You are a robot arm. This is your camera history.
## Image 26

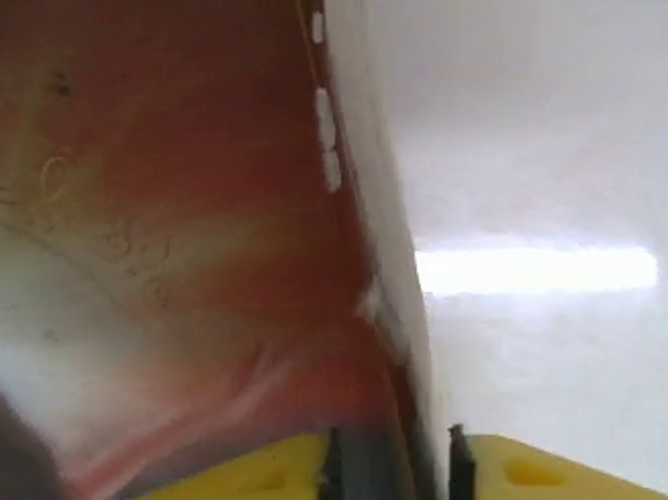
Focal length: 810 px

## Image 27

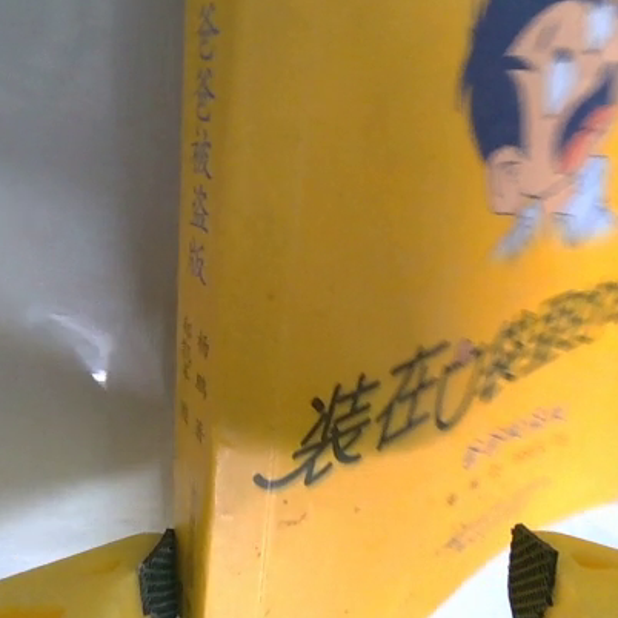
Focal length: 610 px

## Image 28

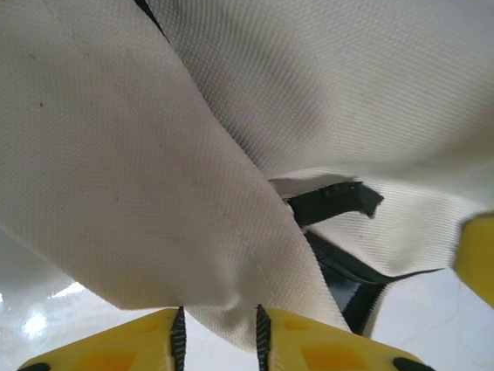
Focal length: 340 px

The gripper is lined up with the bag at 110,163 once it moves 1.1 inches to the left and 1.7 inches up.
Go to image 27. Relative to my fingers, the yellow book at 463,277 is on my right.
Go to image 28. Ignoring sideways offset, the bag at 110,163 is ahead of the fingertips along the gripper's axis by 0.5 inches.
